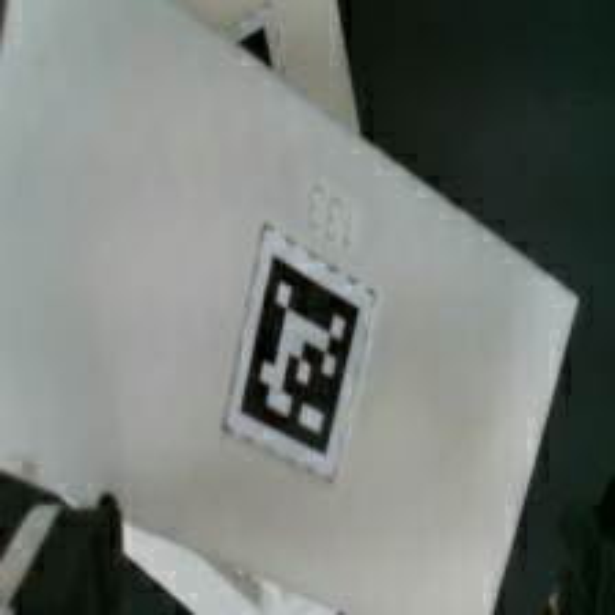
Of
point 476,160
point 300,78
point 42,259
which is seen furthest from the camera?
point 476,160

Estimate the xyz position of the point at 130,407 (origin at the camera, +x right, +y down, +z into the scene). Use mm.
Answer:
(-37, 12, 89)

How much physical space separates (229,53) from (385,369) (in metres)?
0.05

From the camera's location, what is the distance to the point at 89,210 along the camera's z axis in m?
0.08

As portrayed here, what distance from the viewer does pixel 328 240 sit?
9.0cm

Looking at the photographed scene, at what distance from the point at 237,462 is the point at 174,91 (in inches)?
1.74

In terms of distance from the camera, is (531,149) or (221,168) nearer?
(221,168)

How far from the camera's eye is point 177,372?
0.09 meters

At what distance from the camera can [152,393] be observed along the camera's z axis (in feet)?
0.29

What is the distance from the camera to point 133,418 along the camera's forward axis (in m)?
0.09

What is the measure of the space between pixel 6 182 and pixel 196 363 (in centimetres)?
4.0

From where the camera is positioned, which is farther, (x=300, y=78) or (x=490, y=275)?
(x=300, y=78)

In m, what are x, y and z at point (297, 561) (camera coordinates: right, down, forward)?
(-0.003, 0.033, 0.098)

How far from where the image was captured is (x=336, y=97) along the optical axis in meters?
0.12

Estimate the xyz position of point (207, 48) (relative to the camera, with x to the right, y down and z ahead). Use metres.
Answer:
(-0.020, -0.027, 0.083)

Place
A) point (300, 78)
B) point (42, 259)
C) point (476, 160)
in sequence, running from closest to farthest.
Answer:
point (42, 259), point (300, 78), point (476, 160)

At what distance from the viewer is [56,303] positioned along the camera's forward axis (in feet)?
0.28

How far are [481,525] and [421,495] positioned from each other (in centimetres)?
1.7

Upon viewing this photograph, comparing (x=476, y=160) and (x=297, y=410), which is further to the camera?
(x=476, y=160)

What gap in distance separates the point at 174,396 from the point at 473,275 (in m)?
0.07

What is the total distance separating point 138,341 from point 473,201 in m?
0.22

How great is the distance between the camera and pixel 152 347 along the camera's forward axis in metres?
0.09

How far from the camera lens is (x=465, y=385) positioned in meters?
0.10
